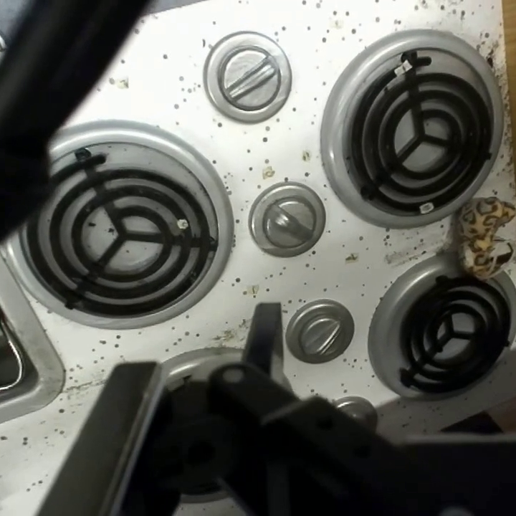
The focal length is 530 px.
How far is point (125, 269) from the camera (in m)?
0.327
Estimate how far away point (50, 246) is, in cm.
30.4
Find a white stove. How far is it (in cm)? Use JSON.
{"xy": [145, 269], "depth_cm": 32.8}
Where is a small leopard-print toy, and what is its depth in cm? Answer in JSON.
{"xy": [485, 213], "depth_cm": 36.6}
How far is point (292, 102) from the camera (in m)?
0.329
